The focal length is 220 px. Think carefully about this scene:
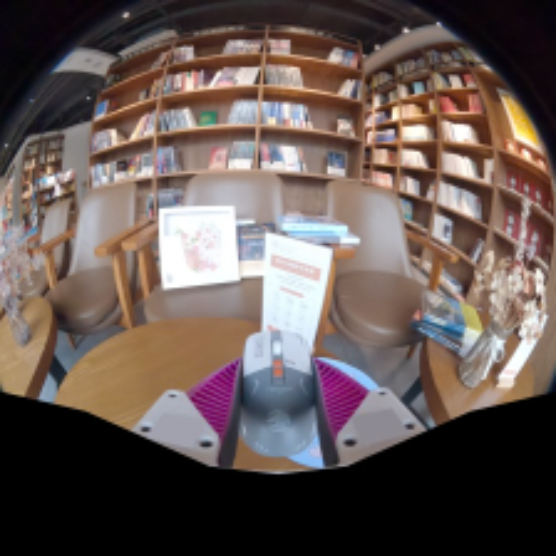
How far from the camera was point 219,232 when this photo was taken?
76.9 cm

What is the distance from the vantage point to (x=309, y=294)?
31.8 cm

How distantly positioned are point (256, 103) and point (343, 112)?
0.851m

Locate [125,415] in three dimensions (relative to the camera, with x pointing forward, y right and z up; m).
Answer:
(0.213, -0.237, -0.215)

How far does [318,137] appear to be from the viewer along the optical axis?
1.646 metres

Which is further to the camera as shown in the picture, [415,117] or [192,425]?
[415,117]

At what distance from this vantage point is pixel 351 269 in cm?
97.6

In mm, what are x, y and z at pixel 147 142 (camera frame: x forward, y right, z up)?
(1432, -1210, 1246)

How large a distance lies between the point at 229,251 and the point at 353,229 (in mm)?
564

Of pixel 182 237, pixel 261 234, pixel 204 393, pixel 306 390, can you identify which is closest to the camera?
pixel 204 393

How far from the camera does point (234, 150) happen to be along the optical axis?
1.466 meters

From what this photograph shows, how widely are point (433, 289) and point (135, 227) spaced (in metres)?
1.379

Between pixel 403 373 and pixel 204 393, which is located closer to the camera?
pixel 204 393

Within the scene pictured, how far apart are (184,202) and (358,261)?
0.839m

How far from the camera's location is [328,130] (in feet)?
5.386

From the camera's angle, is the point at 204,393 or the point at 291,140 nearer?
the point at 204,393

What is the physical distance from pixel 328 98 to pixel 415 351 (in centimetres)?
204.1

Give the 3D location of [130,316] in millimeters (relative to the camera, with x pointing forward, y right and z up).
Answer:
(702, -584, -155)

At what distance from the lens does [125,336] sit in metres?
0.365

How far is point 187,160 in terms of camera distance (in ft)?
5.449

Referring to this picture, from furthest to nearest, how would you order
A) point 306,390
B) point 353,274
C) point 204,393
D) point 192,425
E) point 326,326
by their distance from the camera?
point 353,274, point 326,326, point 306,390, point 204,393, point 192,425

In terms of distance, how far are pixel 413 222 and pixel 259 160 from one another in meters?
2.182

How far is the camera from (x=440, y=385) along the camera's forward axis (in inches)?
11.58
